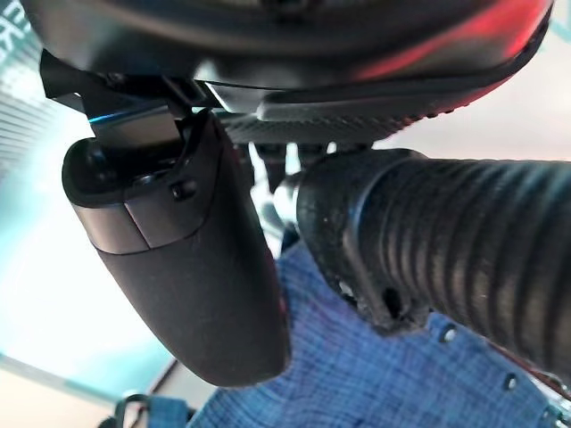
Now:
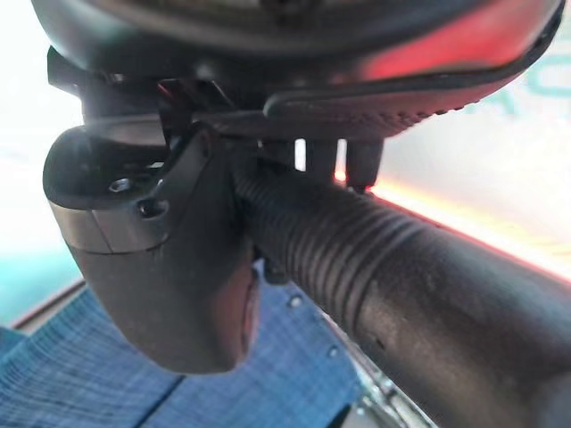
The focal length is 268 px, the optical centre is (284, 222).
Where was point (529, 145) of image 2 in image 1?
hidden
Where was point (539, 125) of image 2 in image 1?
hidden
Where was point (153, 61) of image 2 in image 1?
on the gripper
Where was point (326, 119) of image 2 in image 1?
on the gripper
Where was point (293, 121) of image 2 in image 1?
on the gripper
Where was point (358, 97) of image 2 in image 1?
on the gripper
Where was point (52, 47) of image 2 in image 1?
on the gripper
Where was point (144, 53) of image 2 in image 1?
on the gripper
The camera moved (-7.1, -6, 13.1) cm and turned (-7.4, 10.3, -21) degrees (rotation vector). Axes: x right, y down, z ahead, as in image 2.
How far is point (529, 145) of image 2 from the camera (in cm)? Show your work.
Match in image 1: hidden, so can't triangulate
Estimated depth ≈ 51.7 cm
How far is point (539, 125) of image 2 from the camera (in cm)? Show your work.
Match in image 1: hidden, so can't triangulate
Estimated depth ≈ 48.0 cm
